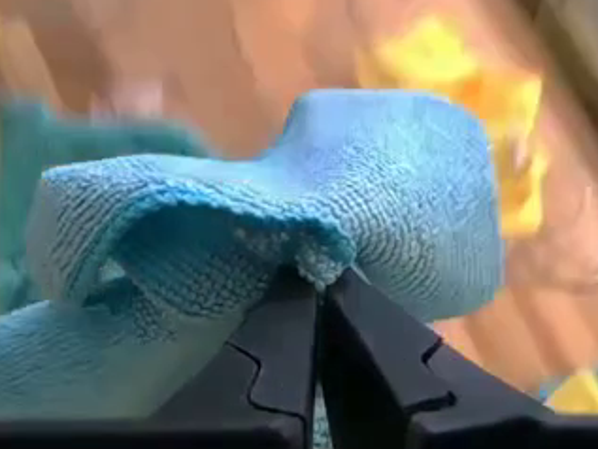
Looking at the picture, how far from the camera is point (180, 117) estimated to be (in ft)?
1.337

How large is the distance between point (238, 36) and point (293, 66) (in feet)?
0.147

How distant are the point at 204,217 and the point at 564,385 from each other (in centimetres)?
35.1

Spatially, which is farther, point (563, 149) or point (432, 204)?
point (563, 149)

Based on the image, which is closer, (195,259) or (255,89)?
(195,259)

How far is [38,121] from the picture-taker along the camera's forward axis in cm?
34.1

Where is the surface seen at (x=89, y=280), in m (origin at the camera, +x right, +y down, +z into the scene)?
(-0.040, 0.011, 0.115)

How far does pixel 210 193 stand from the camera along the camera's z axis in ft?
0.341

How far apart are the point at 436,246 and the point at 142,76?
0.331m

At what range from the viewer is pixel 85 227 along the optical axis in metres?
0.108

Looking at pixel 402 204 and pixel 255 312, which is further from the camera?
pixel 402 204

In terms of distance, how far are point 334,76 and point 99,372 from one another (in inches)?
14.00

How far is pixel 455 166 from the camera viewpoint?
0.433 ft

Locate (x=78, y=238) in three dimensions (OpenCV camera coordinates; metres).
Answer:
(-0.040, 0.003, 0.110)

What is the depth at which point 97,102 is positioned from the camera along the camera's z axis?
0.394 metres

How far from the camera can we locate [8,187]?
34.7 centimetres

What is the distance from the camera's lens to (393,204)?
0.376 ft

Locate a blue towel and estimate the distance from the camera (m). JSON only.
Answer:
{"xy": [272, 232], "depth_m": 0.103}
